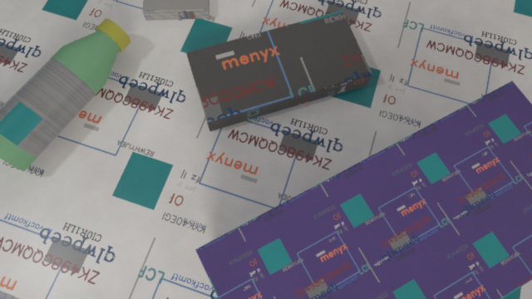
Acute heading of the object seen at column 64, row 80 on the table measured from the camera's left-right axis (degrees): 55 deg
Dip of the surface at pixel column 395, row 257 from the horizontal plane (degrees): 0 deg
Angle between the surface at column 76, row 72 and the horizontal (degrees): 35 deg
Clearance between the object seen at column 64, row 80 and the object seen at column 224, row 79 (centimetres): 5 cm
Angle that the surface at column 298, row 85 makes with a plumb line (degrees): 90 deg
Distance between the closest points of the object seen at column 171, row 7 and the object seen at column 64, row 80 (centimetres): 3 cm
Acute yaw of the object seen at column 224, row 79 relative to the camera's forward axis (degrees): 71 deg
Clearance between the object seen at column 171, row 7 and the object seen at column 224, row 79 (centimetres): 5 cm
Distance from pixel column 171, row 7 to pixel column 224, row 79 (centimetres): 10 cm
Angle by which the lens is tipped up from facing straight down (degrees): 19 deg
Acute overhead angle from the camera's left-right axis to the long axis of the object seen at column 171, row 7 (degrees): 2 deg
